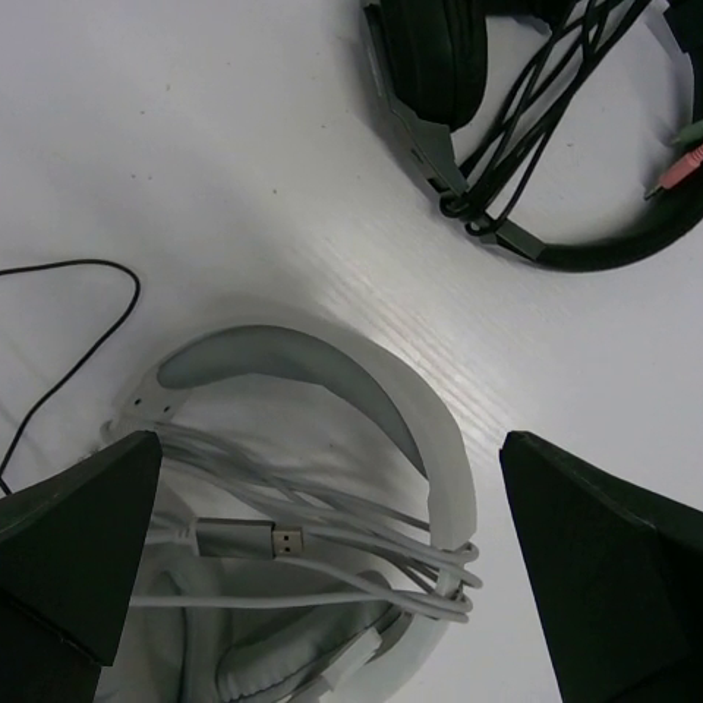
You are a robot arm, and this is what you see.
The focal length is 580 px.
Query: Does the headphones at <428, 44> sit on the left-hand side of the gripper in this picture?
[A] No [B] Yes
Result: A
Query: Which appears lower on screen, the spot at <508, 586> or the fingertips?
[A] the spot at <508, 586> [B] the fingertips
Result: A
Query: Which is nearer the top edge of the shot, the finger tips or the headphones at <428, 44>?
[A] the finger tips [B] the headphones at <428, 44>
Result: B
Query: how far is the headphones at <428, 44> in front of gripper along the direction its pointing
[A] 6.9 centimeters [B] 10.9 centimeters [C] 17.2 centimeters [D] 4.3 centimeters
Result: C
